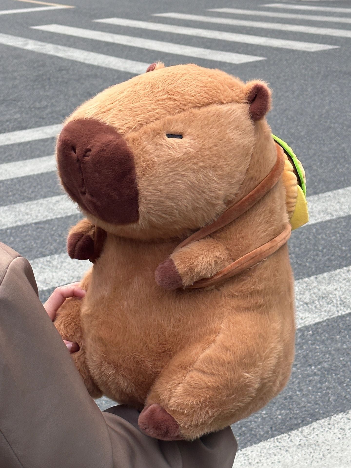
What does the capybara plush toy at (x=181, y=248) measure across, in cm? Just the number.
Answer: 25.0
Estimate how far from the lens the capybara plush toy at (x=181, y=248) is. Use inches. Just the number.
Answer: 44.2
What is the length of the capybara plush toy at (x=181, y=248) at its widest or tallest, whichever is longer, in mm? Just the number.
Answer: 430
